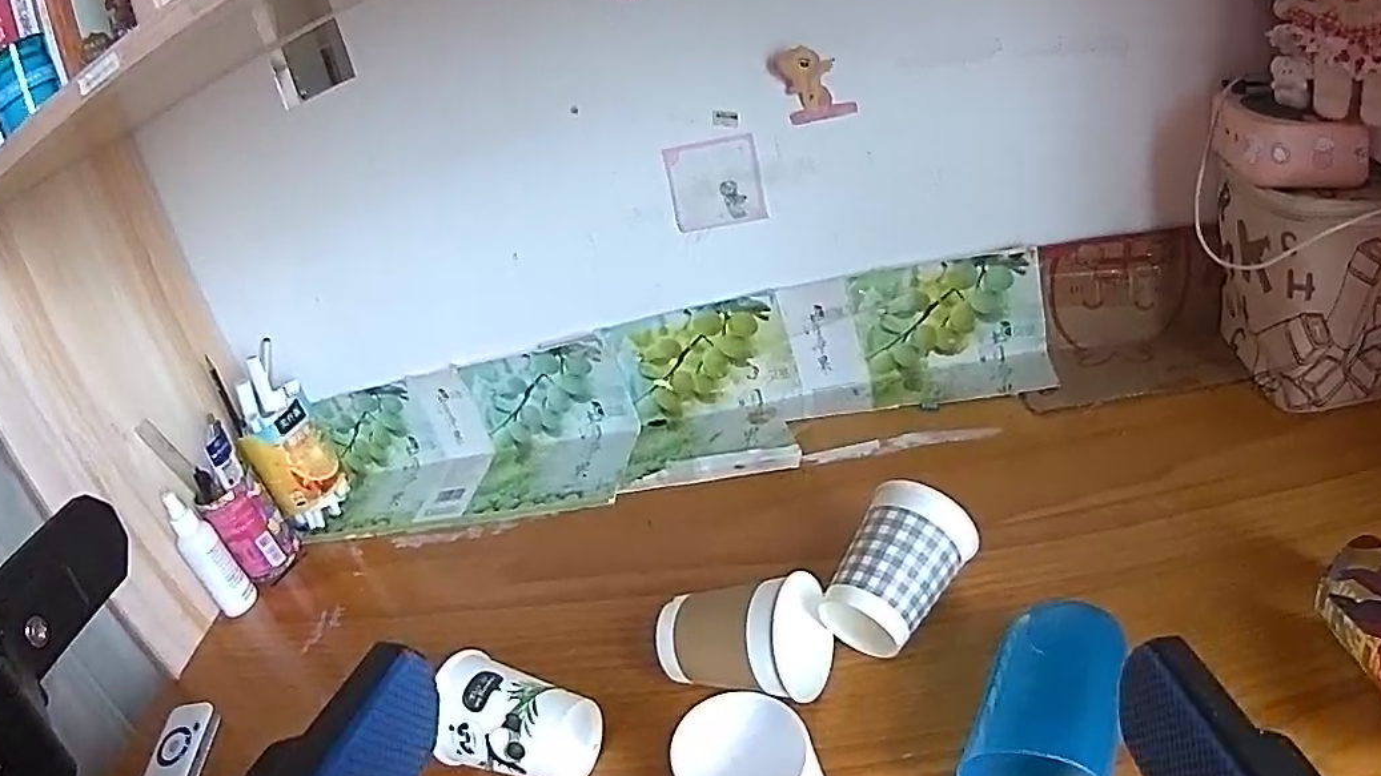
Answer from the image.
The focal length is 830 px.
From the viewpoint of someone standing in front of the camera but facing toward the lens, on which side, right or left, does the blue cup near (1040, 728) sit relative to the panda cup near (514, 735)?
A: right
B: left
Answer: B: left
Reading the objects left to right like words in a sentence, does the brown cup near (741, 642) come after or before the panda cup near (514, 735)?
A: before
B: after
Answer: B: after
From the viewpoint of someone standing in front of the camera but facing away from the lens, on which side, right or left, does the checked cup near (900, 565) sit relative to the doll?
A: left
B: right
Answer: A: left
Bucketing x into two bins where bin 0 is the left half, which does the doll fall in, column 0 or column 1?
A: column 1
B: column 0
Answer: A: column 1
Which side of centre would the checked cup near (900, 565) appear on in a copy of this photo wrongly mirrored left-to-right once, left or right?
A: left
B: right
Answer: A: left
